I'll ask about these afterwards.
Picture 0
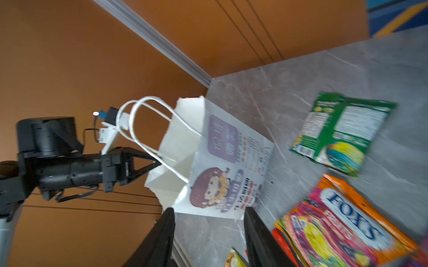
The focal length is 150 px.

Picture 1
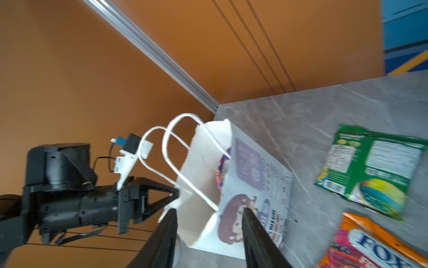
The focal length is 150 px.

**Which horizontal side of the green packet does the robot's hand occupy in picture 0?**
left

